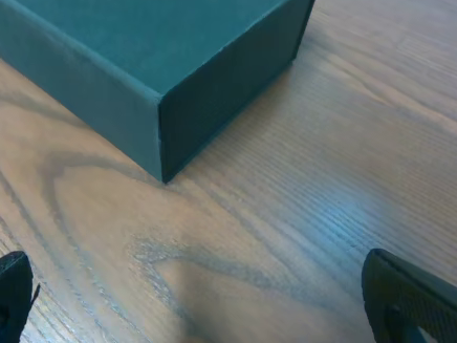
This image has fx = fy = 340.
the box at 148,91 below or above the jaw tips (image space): above
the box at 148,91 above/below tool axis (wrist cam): 1 inch up
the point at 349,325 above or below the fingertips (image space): below
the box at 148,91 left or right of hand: left
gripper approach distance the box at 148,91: 4 inches
